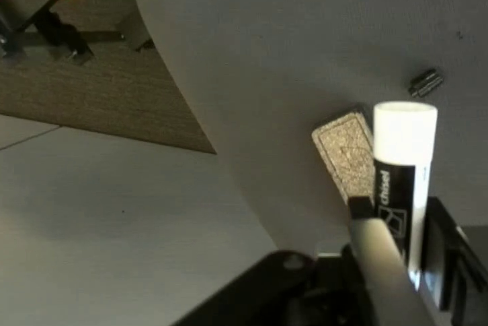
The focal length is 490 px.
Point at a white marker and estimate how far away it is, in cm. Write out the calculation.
Location: (404, 118)
Edges: (375, 189), (427, 195)
Size in pixels = √((427 - 375)² + (195 - 189)²) = 52 px
Real size ≈ 1.6 cm
Distance = focal length × real size / size in pixels = 490 × 1.6 / 52 = 15.1 cm
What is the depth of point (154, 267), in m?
0.73
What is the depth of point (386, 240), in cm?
12.4
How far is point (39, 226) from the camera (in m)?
0.79
